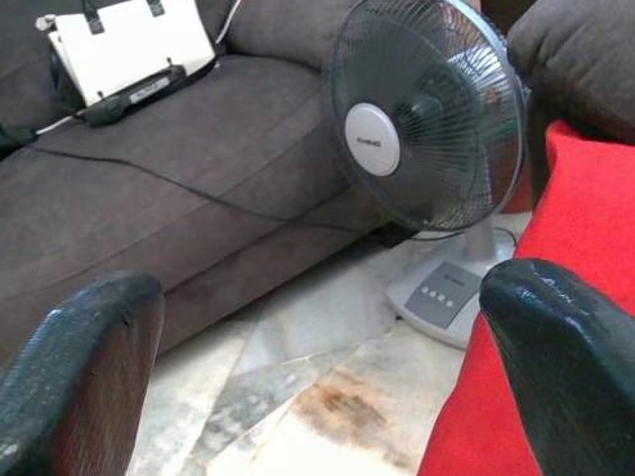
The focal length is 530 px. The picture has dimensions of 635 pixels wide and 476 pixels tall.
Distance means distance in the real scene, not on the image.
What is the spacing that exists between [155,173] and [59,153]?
7.90 inches

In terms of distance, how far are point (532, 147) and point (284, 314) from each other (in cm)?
62.2

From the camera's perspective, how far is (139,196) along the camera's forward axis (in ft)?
2.641

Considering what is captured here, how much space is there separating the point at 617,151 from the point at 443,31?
10.34 inches

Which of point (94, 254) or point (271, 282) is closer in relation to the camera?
point (94, 254)

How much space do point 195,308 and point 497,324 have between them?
0.885 meters

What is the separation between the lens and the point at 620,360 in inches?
2.64

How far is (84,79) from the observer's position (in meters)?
0.985

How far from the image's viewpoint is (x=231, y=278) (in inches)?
37.12

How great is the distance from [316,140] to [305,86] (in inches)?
3.74

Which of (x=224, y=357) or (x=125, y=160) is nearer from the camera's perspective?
(x=125, y=160)

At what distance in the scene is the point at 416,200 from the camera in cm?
72.6

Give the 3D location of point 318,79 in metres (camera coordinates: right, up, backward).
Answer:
(0.000, 0.269, -0.898)

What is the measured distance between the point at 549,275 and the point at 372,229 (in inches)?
38.23

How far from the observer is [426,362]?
2.890 feet

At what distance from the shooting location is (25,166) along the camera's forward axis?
0.889 metres

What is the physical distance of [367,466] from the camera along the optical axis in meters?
0.760

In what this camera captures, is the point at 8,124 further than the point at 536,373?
Yes

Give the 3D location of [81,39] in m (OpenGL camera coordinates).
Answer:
(-0.455, 0.383, -0.994)

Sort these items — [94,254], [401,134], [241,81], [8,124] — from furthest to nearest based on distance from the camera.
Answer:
[8,124]
[241,81]
[94,254]
[401,134]

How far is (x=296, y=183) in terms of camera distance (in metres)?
0.892

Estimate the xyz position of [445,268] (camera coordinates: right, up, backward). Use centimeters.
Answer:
(22.7, -5.5, -95.6)

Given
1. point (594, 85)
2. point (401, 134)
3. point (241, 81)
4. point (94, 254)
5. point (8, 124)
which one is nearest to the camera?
point (594, 85)
